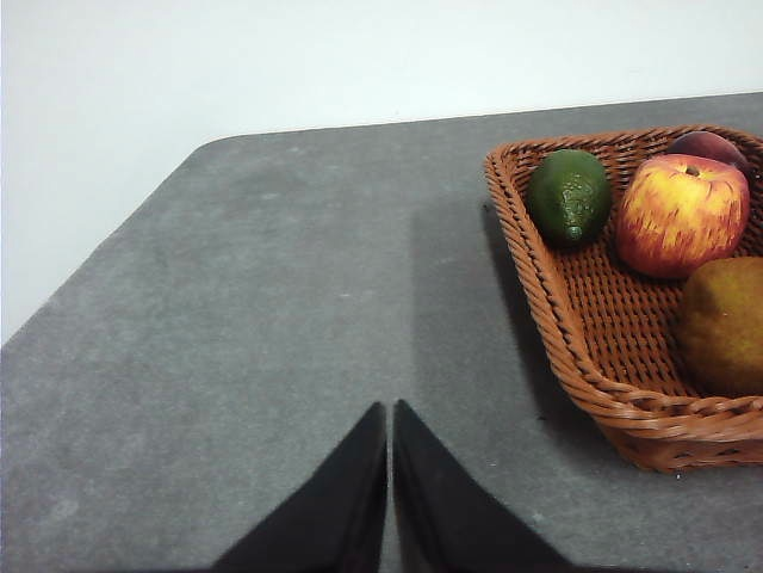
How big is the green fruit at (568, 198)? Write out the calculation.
Physical size ~ 5.3 cm
Opposite edges: (527, 198), (610, 198)
Size in pixels = 610 - 527 = 83 px
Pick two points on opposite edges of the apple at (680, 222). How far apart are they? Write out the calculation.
Physical size ~ 7.5 cm
Opposite edges: (664, 277), (700, 157)
Size in pixels = sqrt((700 - 664)**2 + (277 - 157)**2) = 125 px
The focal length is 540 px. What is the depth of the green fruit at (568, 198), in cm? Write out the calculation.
Distance from the camera = focal length * physical size / size in pixels = 540 * 5.3 / 83 = 34.5 cm
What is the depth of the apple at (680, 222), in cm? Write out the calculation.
Distance from the camera = focal length * physical size / size in pixels = 540 * 7.5 / 125 = 32.4 cm
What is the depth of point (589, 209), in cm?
35.0
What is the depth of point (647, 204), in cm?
30.9
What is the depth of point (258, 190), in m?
0.553
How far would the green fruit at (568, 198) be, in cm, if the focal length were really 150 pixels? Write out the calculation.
Distance from the camera = focal length * physical size / size in pixels = 150 * 5.3 / 83 = 9.6 cm
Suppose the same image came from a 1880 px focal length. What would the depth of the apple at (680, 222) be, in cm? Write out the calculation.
Distance from the camera = focal length * physical size / size in pixels = 1880 * 7.5 / 125 = 112.8 cm
